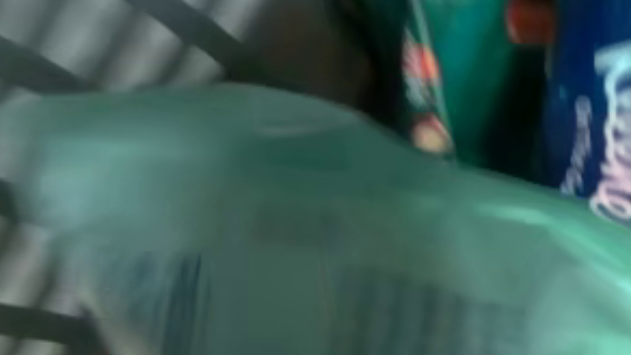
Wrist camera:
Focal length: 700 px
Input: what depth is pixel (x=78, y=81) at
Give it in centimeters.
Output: Around 19.9cm.
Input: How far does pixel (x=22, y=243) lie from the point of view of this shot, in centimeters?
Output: Close to 20.8cm.
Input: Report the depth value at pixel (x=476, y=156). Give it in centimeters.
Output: About 19.0cm from the camera.
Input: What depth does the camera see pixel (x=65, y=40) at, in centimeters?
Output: It's roughly 19.3cm from the lens.
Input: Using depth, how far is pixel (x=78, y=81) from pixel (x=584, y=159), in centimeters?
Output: ~13.7cm
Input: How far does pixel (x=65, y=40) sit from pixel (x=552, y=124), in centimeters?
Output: About 13.0cm.
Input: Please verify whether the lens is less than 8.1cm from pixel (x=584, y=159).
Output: no
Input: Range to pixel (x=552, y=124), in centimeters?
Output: Around 14.9cm.
